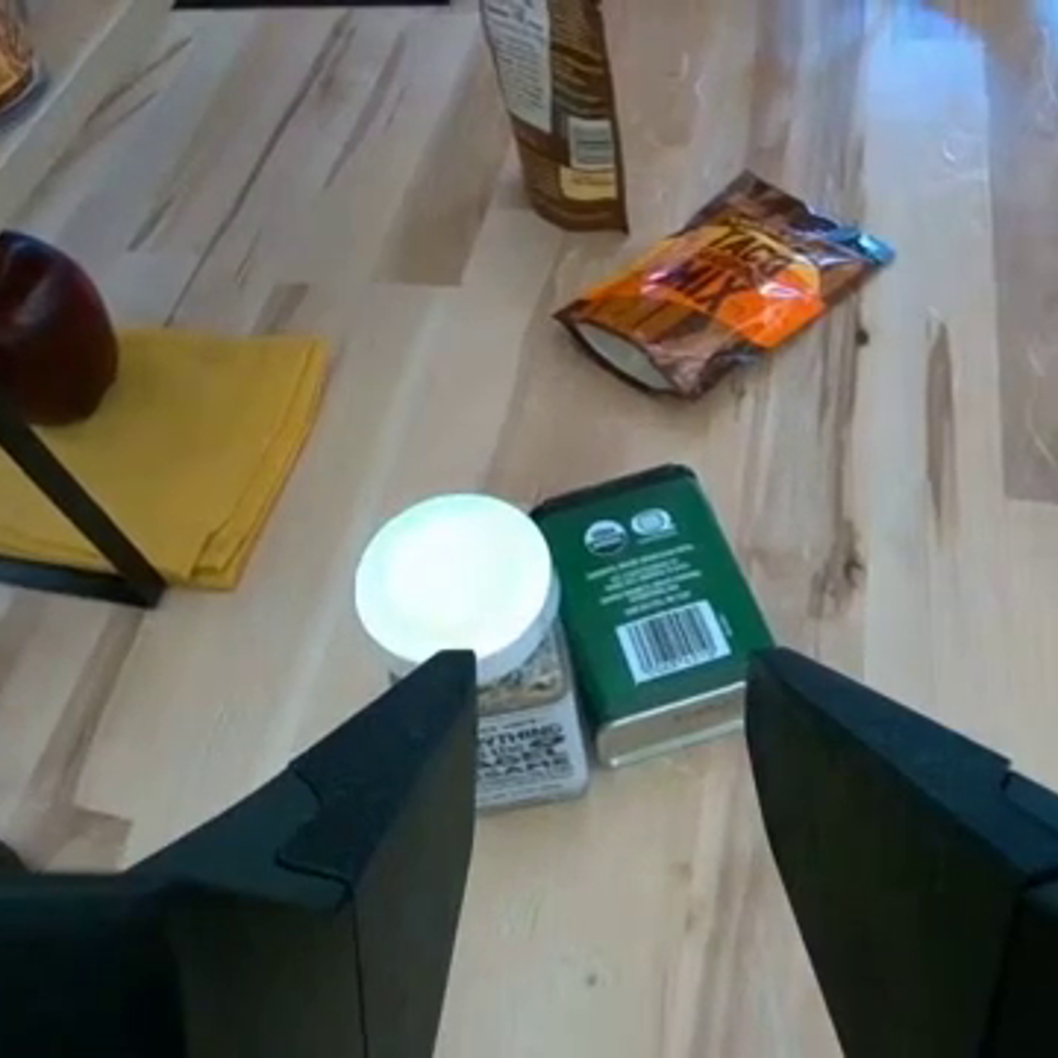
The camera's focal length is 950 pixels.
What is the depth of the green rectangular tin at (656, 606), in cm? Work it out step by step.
True size ~ 8.7 cm
Endpoints: (620, 480), (695, 742)
Apparent size = sqrt((695 - 620)**2 + (742 - 480)**2) = 273 px
Depth = focal length * true size / apparent size = 950 * 8.7 / 273 = 30.3 cm
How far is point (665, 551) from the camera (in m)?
0.297
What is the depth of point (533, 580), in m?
0.211
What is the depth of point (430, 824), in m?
0.079
